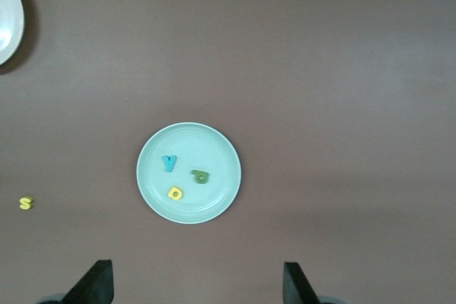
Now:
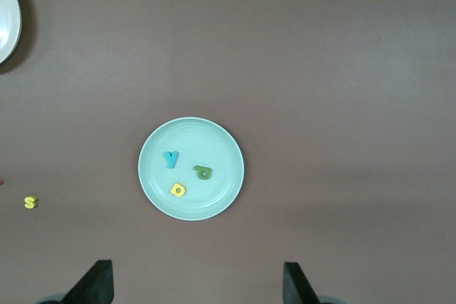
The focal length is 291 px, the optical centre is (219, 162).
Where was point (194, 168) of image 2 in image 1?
[191, 172]
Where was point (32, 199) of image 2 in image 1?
[28, 200]
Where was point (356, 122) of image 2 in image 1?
[349, 131]
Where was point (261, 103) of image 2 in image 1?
[259, 111]
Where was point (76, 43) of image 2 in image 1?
[78, 46]
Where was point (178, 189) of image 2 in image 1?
[175, 193]
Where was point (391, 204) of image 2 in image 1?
[382, 210]
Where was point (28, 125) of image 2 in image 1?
[27, 126]
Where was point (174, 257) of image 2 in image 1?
[170, 260]
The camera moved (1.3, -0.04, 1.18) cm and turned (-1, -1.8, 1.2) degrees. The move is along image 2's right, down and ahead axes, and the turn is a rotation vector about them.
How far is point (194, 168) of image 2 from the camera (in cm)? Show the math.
In image 1: (191, 172)
Lens distortion: small
With the camera's turn undone = (191, 172) rotated by (1, 1.8, -1.2) degrees = (200, 167)
Parallax in x = 200 − 194 = 6 px, too small to triangulate
Depth by eye ≈ 56.2 cm
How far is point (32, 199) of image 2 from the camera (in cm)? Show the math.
In image 1: (28, 200)
Lens distortion: small
With the camera's turn undone = (28, 200) rotated by (1, 1.8, -1.2) degrees = (42, 198)
Parallax in x = 42 − 32 = 10 px
Pixels from centre = 42 − 219 = -177 px
Depth = (focal length × move right − pixels from centre × move ahead) / parallax = (291 × 1.3 − (-177) × 1.18) / 10 = (378.3 − (-208.86)) / 10 = 587.16 / 10 = 58.7 cm
